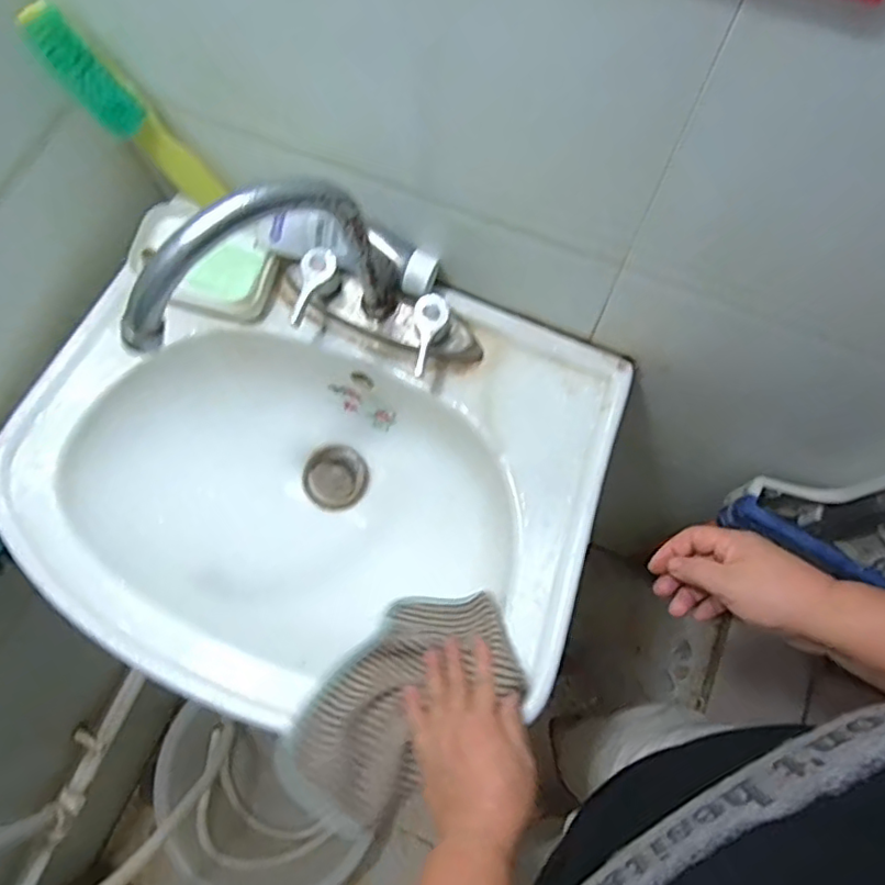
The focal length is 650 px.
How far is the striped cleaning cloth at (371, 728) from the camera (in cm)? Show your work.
Endpoints: (296, 796), (500, 610)
True size ≈ 22.1 cm
Size in pixels = √((500 − 296)² + (796 − 610)²) = 276 px
Distance from the camera = focal length × true size ÷ size in pixels = 650 × 22.1 ÷ 276 = 52.0 cm
